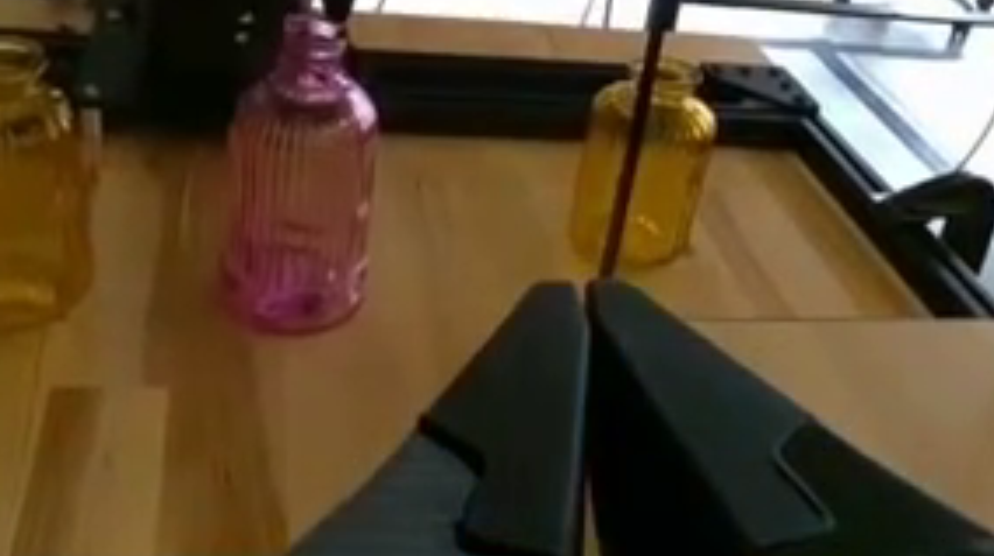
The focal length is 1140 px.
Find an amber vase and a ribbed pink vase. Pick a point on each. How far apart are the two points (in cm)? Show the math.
Amber vase: at (12, 148), depth ≈ 43.5 cm
Ribbed pink vase: at (306, 127), depth ≈ 45.6 cm
Offset in the image plane ≈ 11.0 cm
Depth offset = 45.6 - 43.5 = 2.1 cm
Distance = sqrt(offset in the image plane^2 + depth offset^2) = sqrt(11.0^2 + 2.1^2) = 11.2 cm
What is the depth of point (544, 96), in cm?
71.1
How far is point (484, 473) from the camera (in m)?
0.068
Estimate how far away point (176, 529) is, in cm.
37.9
